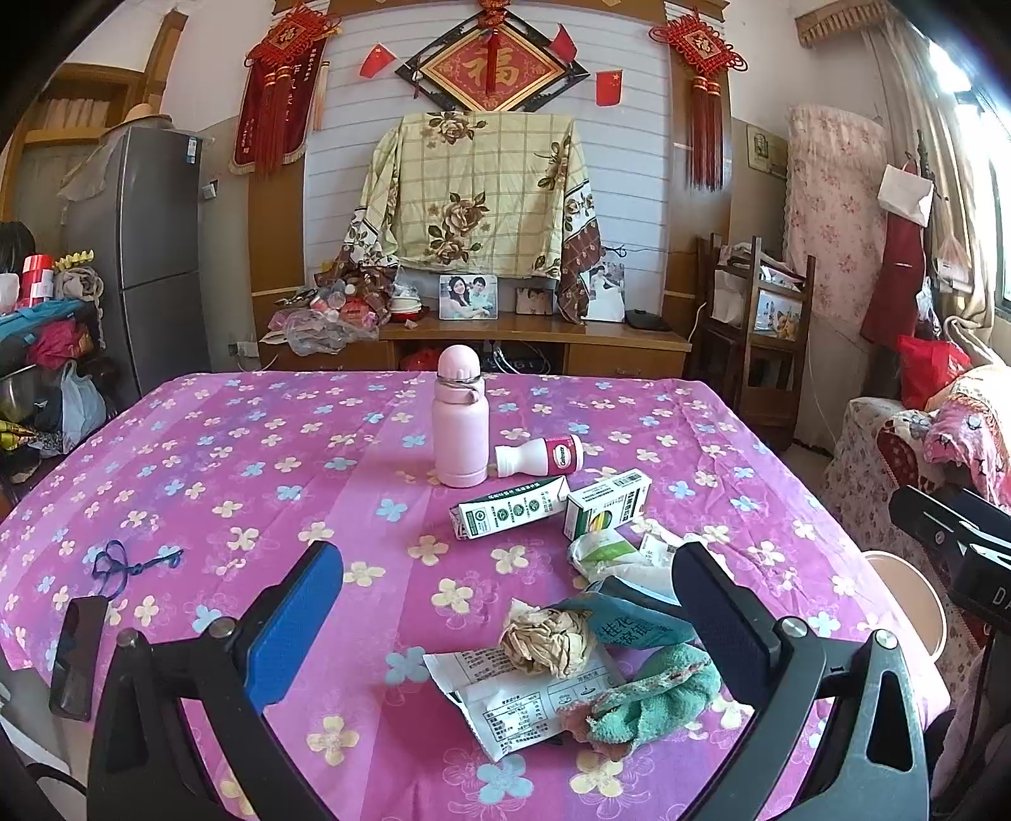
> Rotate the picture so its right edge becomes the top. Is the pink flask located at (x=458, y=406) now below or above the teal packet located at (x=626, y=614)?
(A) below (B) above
A
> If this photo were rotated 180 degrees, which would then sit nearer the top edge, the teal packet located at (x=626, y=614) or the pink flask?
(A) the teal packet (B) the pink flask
A
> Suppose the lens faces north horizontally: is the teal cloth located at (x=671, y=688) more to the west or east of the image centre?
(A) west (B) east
B
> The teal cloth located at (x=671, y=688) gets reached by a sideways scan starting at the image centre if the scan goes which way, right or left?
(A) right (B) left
A
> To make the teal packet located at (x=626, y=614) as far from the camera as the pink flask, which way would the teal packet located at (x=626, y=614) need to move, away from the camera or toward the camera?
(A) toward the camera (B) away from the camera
B
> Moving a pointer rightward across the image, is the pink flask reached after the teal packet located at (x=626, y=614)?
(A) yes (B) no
B
